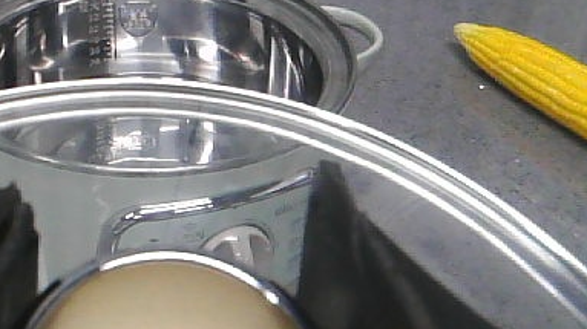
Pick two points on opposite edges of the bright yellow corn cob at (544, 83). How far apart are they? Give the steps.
True size ≈ 5.0 cm
Edge pixels: (532, 105), (563, 52)
Size in the image = √((563 − 532)² + (105 − 52)²) = 61 px
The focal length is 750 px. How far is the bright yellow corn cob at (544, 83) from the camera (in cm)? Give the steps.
Depth = focal length × true size ÷ size in the image = 750 × 5.0 ÷ 61 = 61.5 cm
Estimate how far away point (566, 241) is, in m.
0.495
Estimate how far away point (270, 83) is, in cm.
47.4
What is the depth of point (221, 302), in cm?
10.0
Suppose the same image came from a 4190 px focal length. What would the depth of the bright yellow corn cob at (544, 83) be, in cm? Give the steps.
Depth = focal length × true size ÷ size in the image = 4190 × 5.0 ÷ 61 = 343.4 cm
